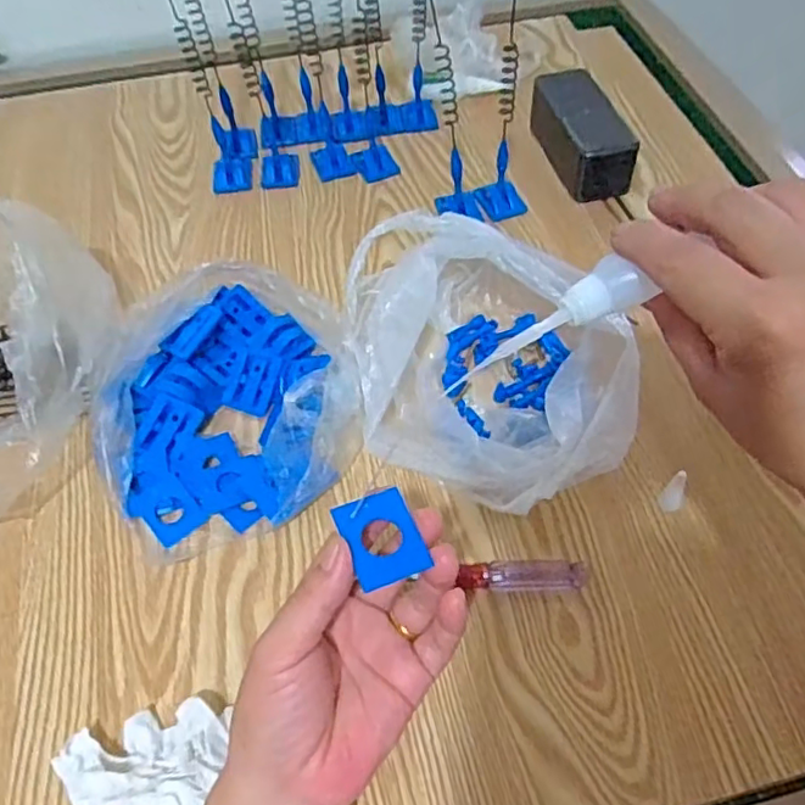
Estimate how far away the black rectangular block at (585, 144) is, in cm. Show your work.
Endpoints: (545, 74), (621, 196)
Real size ≈ 12.9 cm
Size in pixels = √((621 - 545)² + (196 - 74)²) = 144 px
Focal length ≈ 700 px
Depth = focal length · real size / size in pixels = 700 · 12.9 / 144 = 62.7 cm
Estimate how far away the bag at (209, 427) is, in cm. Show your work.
Endpoints: (222, 262), (222, 539)
Real size ≈ 18.9 cm
Size in pixels = 539 - 262 = 277 px
Depth = focal length · real size / size in pixels = 700 · 18.9 / 277 = 47.8 cm
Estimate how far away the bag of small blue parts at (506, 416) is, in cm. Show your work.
Endpoints: (492, 227), (492, 509)
Real size ≈ 18.7 cm
Size in pixels = 509 - 227 = 282 px
Depth = focal length · real size / size in pixels = 700 · 18.7 / 282 = 46.4 cm
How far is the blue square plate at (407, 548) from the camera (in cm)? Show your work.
Endpoints: (365, 495), (400, 582)
Real size ≈ 4.0 cm
Size in pixels = √((400 - 365)² + (582 - 495)²) = 94 px
Depth = focal length · real size / size in pixels = 700 · 4.0 / 94 = 29.8 cm
